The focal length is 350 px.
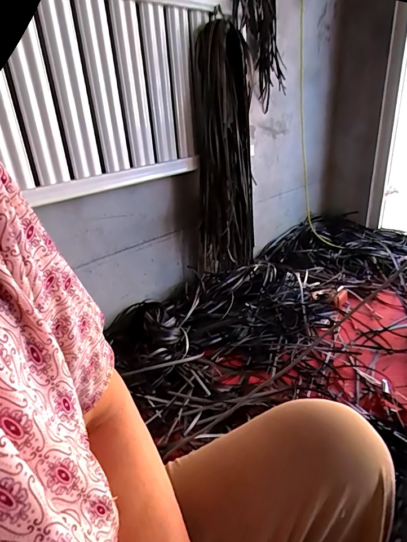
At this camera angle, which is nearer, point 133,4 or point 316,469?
point 316,469

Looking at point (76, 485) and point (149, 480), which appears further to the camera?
point (149, 480)

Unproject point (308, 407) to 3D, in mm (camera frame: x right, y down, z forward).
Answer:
(110, 144, 366)

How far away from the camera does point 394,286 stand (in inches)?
60.02

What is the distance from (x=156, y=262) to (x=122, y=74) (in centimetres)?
66.5

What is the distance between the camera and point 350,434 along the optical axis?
33.8 cm

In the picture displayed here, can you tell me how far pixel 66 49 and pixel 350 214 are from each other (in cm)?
194.6

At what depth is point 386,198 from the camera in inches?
87.40

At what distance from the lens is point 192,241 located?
1435 mm

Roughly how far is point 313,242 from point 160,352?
1199 mm

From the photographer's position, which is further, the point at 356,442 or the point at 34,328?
the point at 356,442

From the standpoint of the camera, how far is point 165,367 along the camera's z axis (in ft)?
3.628

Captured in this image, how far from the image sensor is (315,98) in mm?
2058

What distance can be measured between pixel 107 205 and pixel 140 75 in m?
0.433

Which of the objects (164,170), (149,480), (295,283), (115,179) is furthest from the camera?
(295,283)

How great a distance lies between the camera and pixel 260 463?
0.353 m

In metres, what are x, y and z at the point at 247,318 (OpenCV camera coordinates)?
(0.162, 0.177, 1.285)

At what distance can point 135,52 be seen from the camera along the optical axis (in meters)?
1.083

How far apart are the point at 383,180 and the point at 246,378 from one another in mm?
1702

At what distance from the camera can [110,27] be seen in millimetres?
1018

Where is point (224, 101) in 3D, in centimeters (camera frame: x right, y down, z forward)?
(7.2, -59.2, 120.6)

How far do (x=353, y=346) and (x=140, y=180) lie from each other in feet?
3.156

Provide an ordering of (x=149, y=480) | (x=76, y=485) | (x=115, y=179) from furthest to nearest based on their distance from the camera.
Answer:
(x=115, y=179) → (x=149, y=480) → (x=76, y=485)
